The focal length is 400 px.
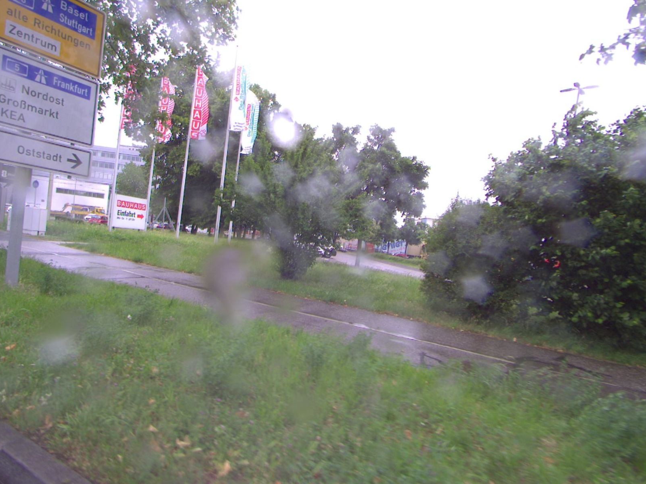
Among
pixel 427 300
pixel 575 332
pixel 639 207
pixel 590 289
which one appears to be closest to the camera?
pixel 639 207

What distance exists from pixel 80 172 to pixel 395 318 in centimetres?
697

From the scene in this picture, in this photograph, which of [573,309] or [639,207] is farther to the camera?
[573,309]

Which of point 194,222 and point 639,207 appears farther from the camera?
point 194,222

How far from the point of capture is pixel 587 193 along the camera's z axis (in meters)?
8.38

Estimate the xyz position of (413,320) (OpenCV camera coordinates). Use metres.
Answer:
(2.03, 1.71, 9.02)

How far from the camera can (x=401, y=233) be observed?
5454 cm

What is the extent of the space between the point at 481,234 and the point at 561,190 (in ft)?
7.24

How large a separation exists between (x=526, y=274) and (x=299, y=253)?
6.69m

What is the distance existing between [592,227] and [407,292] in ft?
17.1

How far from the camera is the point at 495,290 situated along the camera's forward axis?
359 inches

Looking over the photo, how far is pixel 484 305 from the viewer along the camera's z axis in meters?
9.09

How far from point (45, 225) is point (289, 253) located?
14.4 meters

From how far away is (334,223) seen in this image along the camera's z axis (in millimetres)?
12698

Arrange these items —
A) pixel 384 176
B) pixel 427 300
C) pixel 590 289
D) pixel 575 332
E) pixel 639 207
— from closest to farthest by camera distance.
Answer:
pixel 639 207, pixel 590 289, pixel 575 332, pixel 427 300, pixel 384 176

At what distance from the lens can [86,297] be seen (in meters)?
6.47

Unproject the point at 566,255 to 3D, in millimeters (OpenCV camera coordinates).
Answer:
(5325, 299, 8944)

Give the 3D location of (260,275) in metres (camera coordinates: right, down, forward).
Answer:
(-2.19, 1.12, 13.70)

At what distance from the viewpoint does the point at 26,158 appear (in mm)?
6329

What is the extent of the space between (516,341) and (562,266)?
254 cm

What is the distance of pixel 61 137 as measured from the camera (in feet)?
22.1

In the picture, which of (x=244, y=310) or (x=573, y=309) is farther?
(x=573, y=309)

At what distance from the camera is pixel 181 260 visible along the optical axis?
14.7 meters
